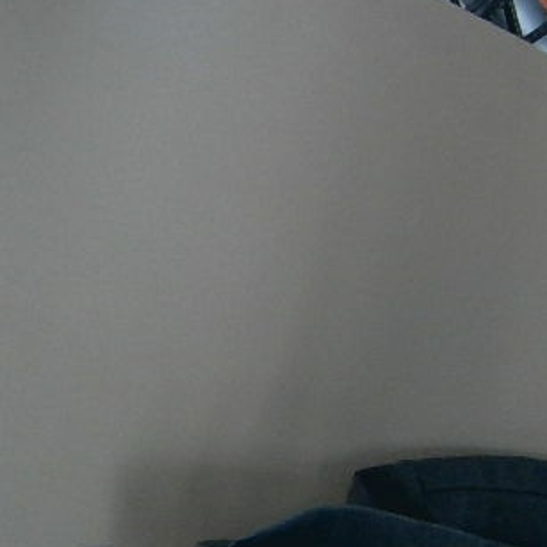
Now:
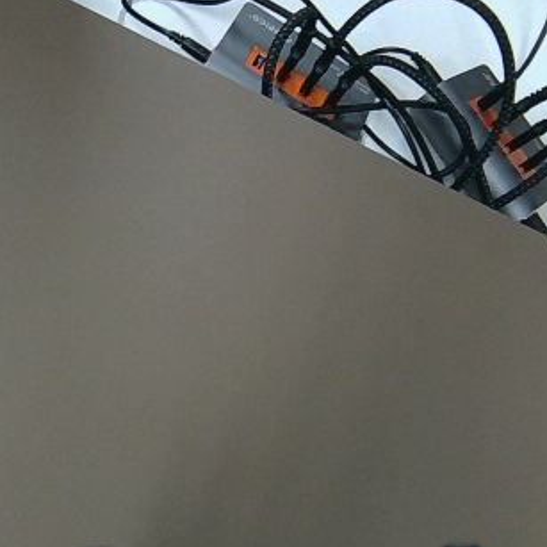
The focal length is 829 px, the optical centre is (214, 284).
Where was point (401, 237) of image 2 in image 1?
[425, 69]
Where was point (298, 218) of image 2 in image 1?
[312, 46]
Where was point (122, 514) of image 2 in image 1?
[125, 359]
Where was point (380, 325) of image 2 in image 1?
[403, 163]
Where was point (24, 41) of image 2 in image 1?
out of view
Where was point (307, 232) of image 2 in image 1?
[322, 61]
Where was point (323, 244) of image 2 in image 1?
[339, 75]
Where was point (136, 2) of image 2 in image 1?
out of view
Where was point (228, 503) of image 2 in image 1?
[241, 349]
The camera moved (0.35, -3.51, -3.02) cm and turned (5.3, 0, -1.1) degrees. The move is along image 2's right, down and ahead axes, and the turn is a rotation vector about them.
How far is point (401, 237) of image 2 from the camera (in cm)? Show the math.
In image 1: (425, 69)
Lens distortion: small
Corrected for the turn = (425, 69) rotated by (-5.3, 0, 1.1) degrees = (424, 153)
Disparity in y = 153 - 237 = -84 px
Pixels from centre = 153 - 284 = -131 px
Depth = (focal length × move down - pixels from centre × move ahead) / disparity = (829 × (-3.51) - (-131) × (-3.02)) / (-84) = (-2909.79 - 395.62) / (-84) = -3305.41 / (-84) = 39.4 cm
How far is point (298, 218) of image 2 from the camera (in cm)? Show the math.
In image 1: (312, 46)
Lens distortion: small
Corrected for the turn = (312, 46) rotated by (-5.3, 0, 1.1) degrees = (314, 129)
Disparity in y = 129 - 218 = -89 px
Pixels from centre = 129 - 284 = -155 px
Depth = (focal length × move down - pixels from centre × move ahead) / disparity = (829 × (-3.51) - (-155) × (-3.02)) / (-89) = (-2909.79 - 468.1) / (-89) = -3377.89 / (-89) = 38.0 cm
